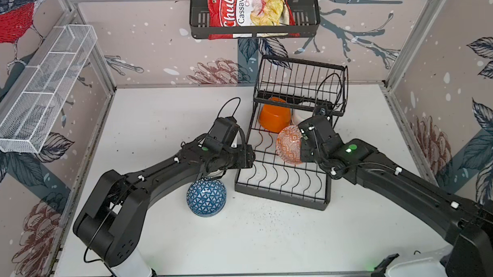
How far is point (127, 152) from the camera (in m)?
1.035
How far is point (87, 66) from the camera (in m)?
1.115
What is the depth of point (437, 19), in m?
0.989
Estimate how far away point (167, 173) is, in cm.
55.0
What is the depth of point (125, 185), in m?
0.496
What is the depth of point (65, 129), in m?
0.971
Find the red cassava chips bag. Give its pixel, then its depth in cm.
(232, 3), 87.9 cm
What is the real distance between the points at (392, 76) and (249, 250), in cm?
90.8
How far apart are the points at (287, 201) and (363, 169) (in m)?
0.384
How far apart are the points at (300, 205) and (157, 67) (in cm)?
76.7
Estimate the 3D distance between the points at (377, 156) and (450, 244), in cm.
17.3
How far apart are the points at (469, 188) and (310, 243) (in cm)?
49.9
